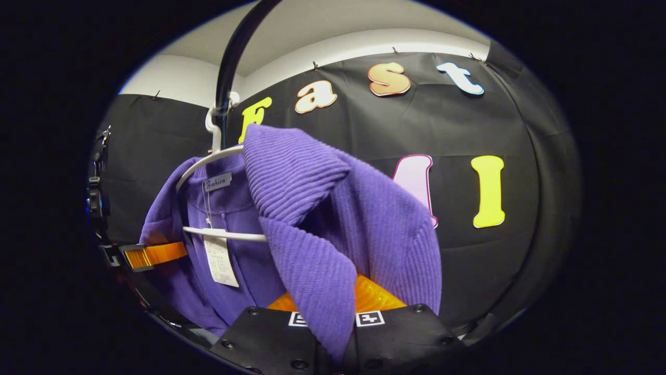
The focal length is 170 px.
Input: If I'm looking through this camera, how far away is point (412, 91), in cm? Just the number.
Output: 50.6
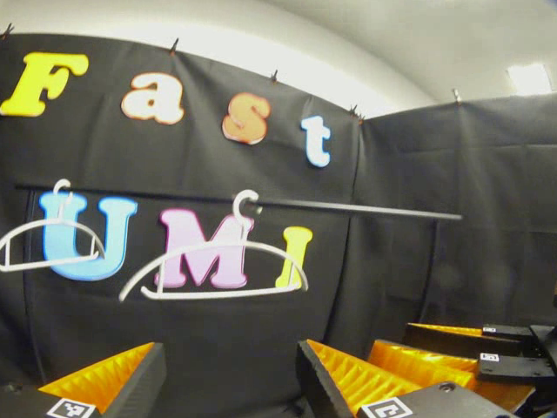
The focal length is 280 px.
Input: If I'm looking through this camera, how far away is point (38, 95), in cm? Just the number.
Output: 61.2
